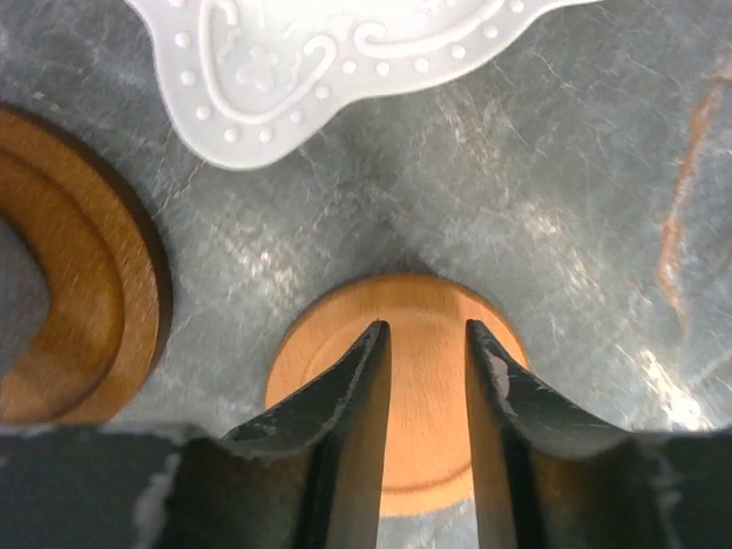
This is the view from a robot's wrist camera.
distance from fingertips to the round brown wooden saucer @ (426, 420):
4.3 cm
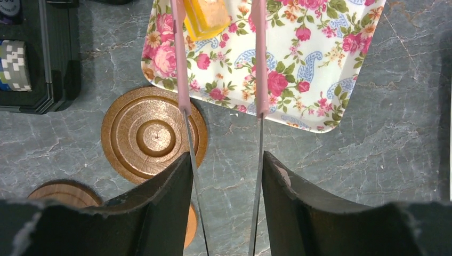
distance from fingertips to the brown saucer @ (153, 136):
12.2 cm
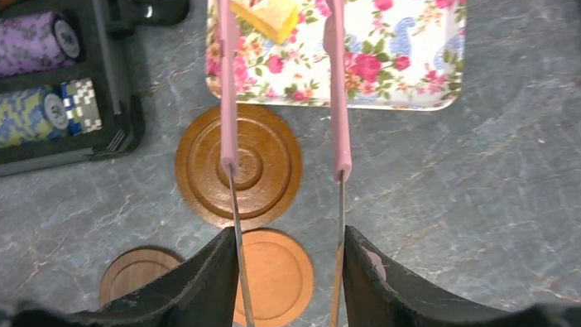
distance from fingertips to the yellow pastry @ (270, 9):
20.3 cm
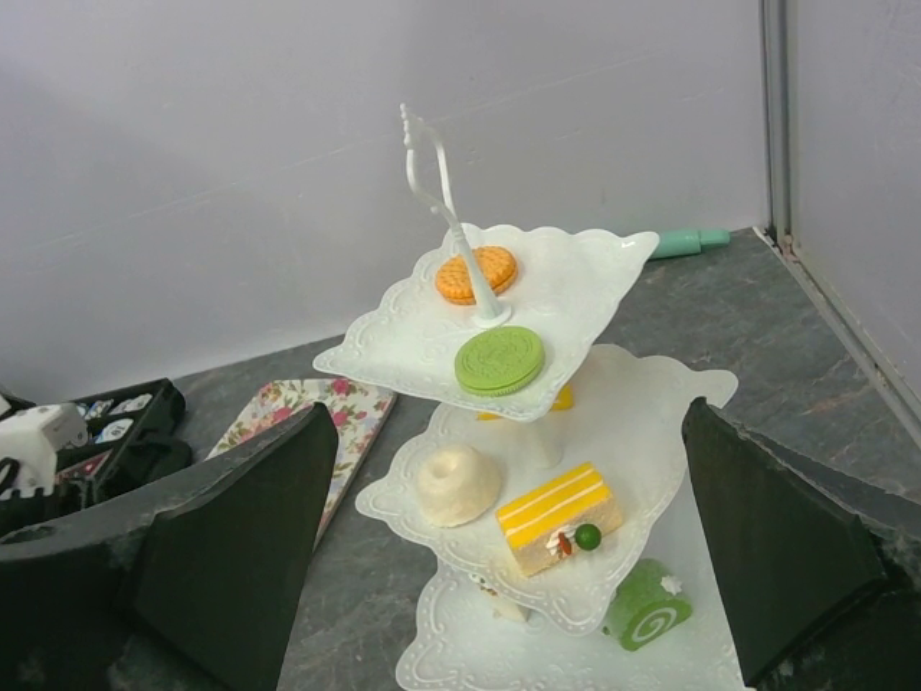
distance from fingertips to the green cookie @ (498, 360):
15.2 cm
